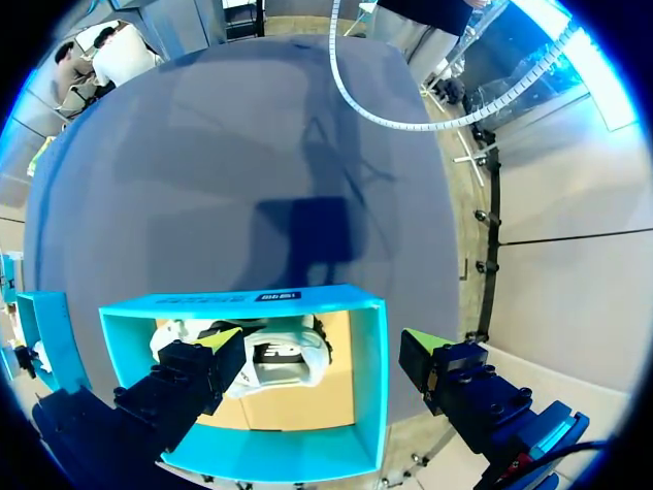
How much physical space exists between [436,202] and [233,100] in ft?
1.511

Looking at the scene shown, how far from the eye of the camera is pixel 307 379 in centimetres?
23.2

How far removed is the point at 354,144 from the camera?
37.1 cm

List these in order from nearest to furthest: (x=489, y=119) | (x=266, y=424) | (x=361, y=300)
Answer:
1. (x=361, y=300)
2. (x=266, y=424)
3. (x=489, y=119)

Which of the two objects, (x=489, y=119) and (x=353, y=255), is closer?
(x=353, y=255)

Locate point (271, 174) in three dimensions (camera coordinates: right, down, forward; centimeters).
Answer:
(-9.2, -11.8, 34.6)

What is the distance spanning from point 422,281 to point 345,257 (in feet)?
0.506

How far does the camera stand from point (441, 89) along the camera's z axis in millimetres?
1256

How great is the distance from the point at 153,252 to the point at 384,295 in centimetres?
42.5

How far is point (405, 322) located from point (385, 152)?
1.047 feet

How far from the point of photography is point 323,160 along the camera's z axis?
360 mm

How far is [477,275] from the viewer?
1264mm

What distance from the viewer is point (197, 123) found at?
13.08 inches

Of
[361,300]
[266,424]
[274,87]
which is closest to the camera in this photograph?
[361,300]

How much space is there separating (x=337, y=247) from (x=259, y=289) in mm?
143

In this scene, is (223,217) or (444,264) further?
(444,264)

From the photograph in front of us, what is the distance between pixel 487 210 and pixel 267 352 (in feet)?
5.673

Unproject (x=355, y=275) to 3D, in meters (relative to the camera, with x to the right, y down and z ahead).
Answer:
(0.047, 0.051, 0.353)

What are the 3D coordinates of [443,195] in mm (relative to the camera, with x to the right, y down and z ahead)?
(237, -101, 391)

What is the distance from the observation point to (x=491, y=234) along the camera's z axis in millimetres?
1263

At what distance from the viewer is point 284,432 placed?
11.88 inches

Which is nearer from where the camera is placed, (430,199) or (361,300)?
(361,300)

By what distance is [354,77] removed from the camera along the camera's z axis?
0.386 meters
